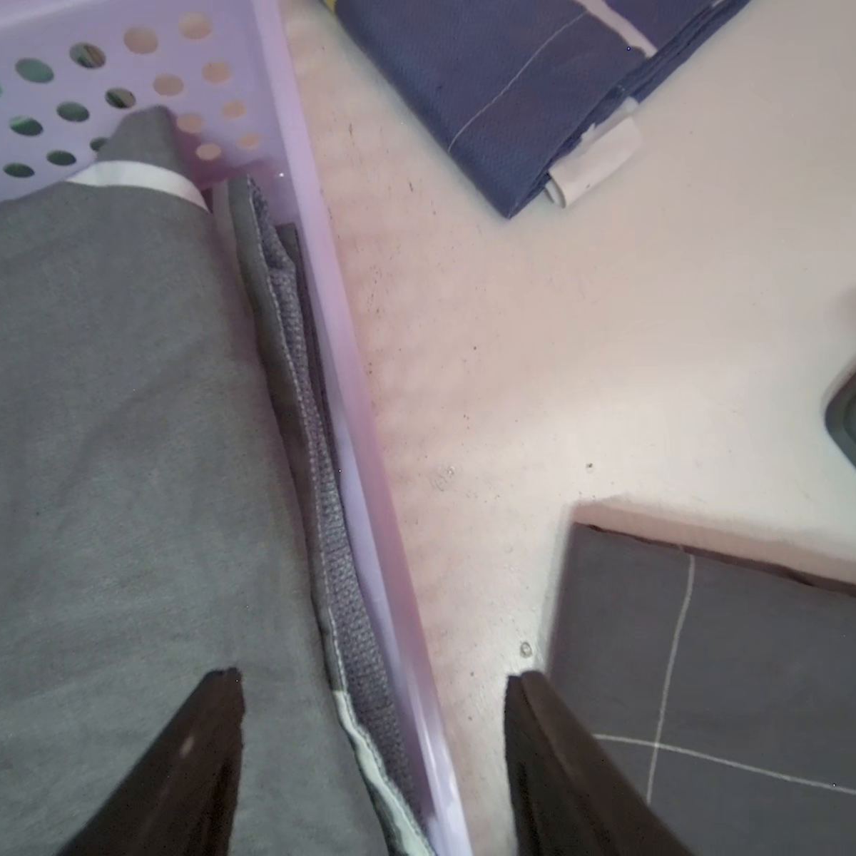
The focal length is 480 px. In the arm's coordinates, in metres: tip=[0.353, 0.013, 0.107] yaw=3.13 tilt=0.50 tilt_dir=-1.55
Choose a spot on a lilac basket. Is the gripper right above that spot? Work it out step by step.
Lilac basket: at (200, 58)
Where the gripper would land: (396, 571)
Error right in the image ≈ -0.060 m
Error up in the image ≈ 0.154 m
Image right, in the arm's axes = (cos(yaw), sin(yaw)) = (cos(3.13), sin(3.13)) = (-1.000, 0.012)
Image up, in the arm's axes = (-sin(yaw), cos(yaw)) = (-0.012, -1.000)
Move = error right × image right + error up × image up = -0.060 × (-1.000, 0.012) + 0.154 × (-0.012, -1.000) = (0.058, -0.155) m
New position = tip + move = (0.353, 0.013) + (0.058, -0.155) = (0.411, -0.142) m
Distance to move = √(0.058² + (-0.155)²) = 0.165 m
Lined up (within 0.02 m)? 0.165 ≥ 0.02, so no
